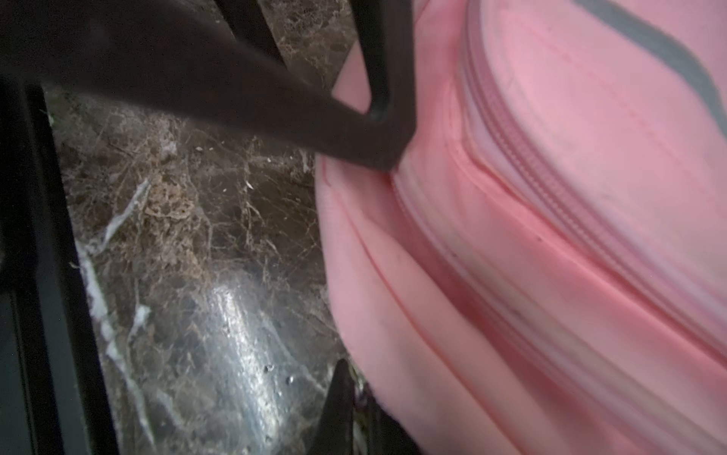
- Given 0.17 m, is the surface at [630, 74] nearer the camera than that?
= yes
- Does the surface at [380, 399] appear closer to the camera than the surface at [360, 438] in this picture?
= yes
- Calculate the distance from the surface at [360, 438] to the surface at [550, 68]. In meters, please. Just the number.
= 0.132
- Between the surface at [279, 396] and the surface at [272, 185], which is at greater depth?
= surface at [272, 185]
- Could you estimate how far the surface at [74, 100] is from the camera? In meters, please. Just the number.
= 0.148
